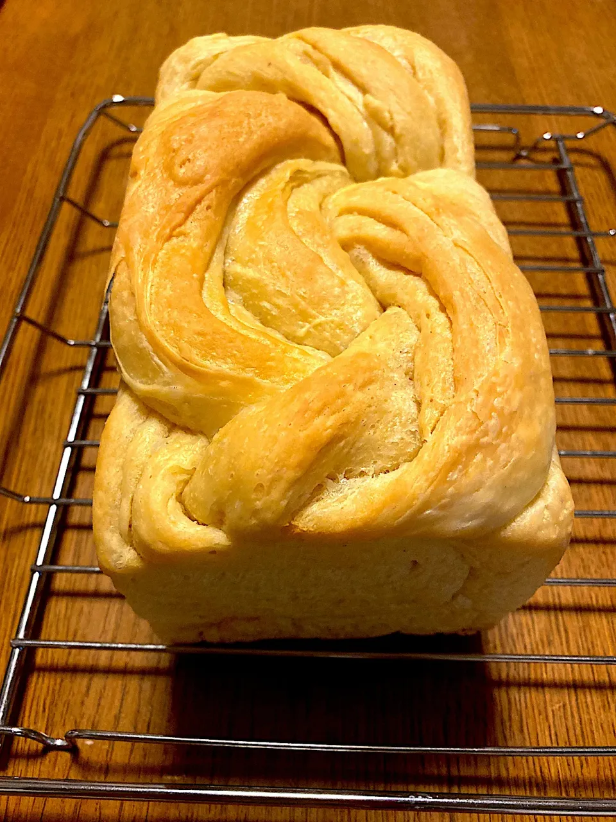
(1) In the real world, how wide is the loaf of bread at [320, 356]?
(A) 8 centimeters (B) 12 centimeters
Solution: B
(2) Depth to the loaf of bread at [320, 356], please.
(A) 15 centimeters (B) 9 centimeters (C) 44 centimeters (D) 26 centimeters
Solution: D
